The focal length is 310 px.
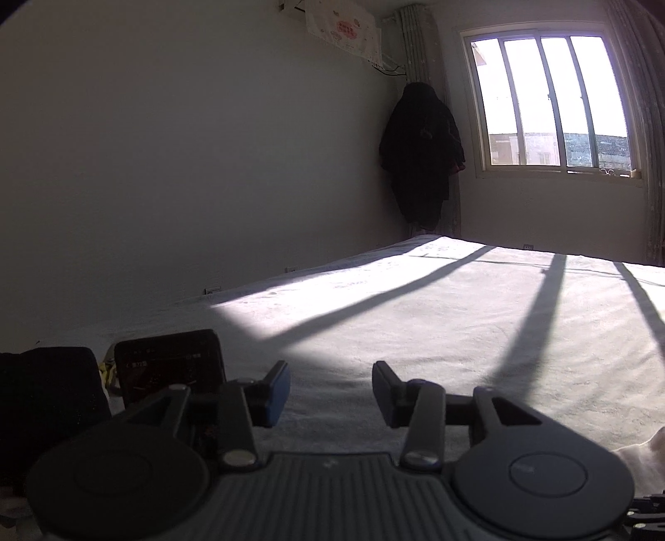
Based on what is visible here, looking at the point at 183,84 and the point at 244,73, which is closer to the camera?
the point at 183,84

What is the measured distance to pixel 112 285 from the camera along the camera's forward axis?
1009mm

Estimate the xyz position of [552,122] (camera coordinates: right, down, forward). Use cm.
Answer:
(171.2, -120.2, 179.3)

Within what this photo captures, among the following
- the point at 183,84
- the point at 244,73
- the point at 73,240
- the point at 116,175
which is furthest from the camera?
the point at 244,73

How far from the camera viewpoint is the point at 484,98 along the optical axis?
2116 millimetres

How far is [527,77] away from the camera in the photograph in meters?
1.82

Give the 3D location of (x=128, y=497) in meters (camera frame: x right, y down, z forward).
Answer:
(-0.039, 0.043, 0.038)

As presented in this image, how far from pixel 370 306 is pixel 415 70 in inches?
95.86

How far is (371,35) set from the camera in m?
1.85

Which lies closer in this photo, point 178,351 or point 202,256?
point 178,351

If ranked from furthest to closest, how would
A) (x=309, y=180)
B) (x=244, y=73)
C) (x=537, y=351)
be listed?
(x=309, y=180), (x=244, y=73), (x=537, y=351)

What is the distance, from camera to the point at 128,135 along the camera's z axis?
98.2 cm

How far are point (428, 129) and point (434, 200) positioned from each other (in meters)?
0.53

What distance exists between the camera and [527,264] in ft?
3.08

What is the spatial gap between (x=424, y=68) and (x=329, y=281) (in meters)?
2.32

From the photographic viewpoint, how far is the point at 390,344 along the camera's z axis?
463 millimetres

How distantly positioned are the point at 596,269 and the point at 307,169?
151.0 cm

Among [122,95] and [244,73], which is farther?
[244,73]

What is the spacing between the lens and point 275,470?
0.05 m

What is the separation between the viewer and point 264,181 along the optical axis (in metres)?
1.52

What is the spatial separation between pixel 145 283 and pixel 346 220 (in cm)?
126.2

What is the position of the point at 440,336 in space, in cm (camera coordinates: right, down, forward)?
(17.6, 10.4, 47.7)

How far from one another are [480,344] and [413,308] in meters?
0.20
